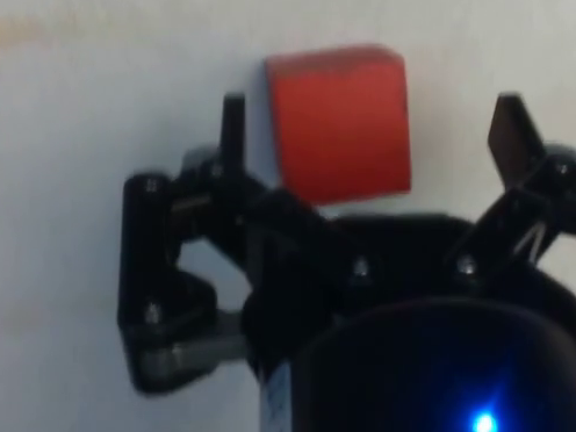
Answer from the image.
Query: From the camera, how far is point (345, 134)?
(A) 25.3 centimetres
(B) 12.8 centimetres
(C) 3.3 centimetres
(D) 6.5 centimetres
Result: (A)
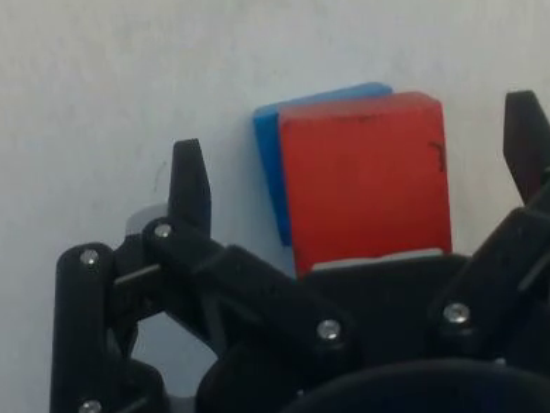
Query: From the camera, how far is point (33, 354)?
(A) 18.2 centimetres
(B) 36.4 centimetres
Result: (B)
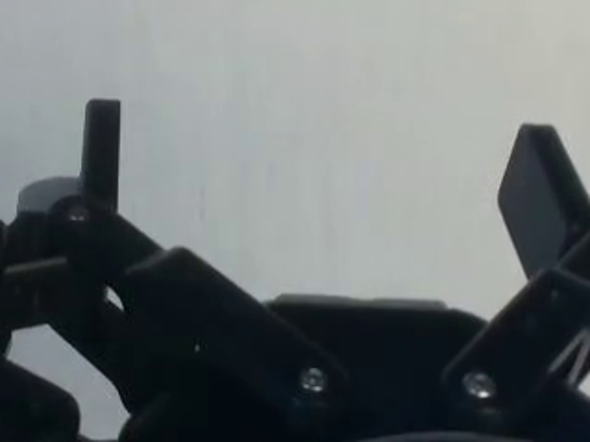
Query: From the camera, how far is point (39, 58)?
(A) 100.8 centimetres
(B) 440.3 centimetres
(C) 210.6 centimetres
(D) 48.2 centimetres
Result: (D)
